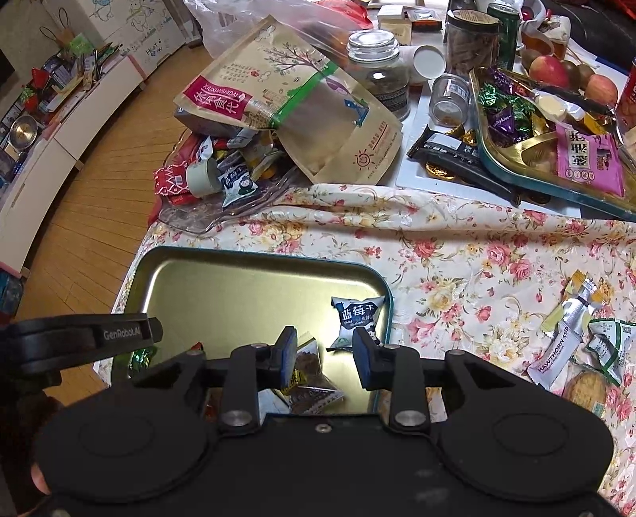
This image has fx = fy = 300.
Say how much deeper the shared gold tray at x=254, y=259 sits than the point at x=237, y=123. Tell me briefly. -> Close to 43 mm.
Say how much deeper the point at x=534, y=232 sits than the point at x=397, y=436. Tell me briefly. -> Close to 203 mm.
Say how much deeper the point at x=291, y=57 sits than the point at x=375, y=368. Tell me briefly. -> Close to 193 mm.
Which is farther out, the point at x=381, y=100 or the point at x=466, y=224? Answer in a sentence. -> That would be the point at x=381, y=100.
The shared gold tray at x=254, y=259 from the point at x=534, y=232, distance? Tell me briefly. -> Looks like 300 mm.
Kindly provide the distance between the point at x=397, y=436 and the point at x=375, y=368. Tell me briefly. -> Estimated: 41 mm.
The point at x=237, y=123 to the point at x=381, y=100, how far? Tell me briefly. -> About 188 mm apart.
